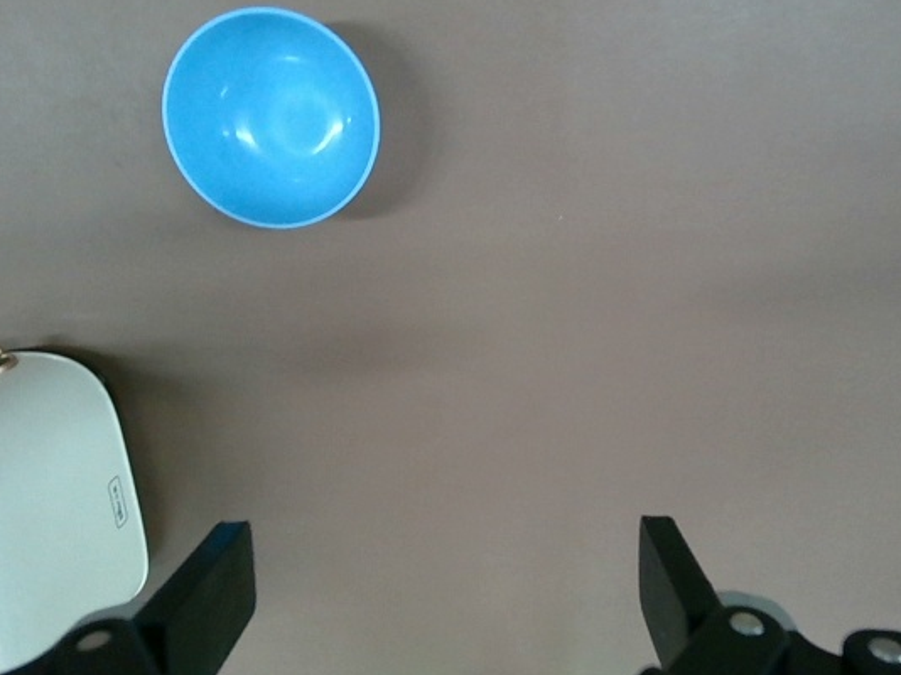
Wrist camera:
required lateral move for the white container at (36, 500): left
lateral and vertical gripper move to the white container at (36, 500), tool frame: left 0.283 m, then down 0.099 m
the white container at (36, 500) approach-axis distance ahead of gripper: 0.245 m
